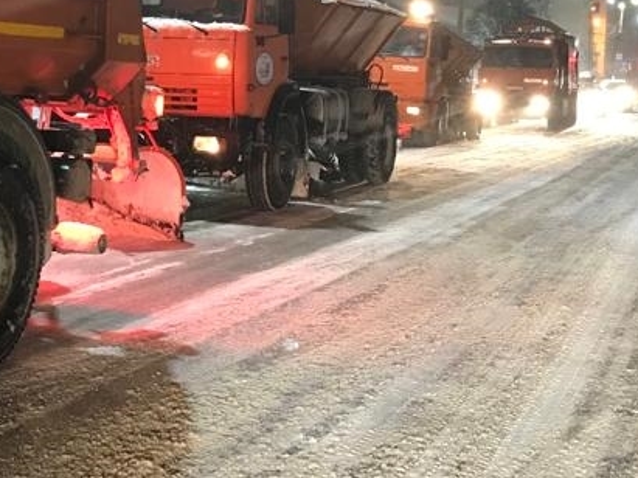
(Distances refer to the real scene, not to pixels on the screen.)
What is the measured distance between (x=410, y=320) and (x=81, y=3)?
114 inches

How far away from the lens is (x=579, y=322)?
6.92 metres

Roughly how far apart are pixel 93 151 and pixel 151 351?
1.44 meters

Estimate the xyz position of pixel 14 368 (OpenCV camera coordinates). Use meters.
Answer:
(-1.60, 0.67, 5.34)

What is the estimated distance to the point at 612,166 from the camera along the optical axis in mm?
18459

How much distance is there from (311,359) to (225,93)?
523cm

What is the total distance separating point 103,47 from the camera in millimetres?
6110

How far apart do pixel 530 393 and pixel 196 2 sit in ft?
21.6

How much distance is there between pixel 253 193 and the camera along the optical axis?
11.5m

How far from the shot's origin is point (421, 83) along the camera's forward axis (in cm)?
2128

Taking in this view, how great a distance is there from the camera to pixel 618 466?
444 centimetres

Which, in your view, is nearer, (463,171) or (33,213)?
(33,213)

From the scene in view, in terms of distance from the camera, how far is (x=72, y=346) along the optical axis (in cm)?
579

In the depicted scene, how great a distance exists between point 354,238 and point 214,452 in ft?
18.8

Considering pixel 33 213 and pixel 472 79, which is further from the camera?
pixel 472 79

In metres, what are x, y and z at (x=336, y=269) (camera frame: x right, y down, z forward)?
(0.13, 0.23, 8.33)

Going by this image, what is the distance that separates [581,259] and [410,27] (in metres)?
12.2

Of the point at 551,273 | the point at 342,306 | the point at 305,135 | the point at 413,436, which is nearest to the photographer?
the point at 413,436

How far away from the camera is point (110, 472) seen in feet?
13.4

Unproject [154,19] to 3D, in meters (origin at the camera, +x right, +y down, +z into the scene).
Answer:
(-1.75, -2.34, 10.56)

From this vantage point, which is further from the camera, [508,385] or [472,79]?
[472,79]

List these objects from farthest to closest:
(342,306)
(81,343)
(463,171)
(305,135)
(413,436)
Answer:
(463,171)
(305,135)
(342,306)
(81,343)
(413,436)

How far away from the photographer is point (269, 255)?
8.88 m
